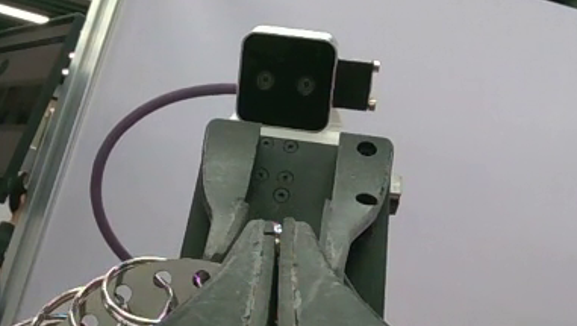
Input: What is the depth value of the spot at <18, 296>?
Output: 74.5 cm.
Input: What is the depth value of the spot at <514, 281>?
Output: 80.4 cm.
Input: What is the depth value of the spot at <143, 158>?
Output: 79.2 cm.
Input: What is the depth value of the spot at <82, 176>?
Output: 78.2 cm.
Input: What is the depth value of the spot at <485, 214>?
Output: 81.2 cm.
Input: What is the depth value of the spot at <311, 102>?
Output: 29.2 cm.
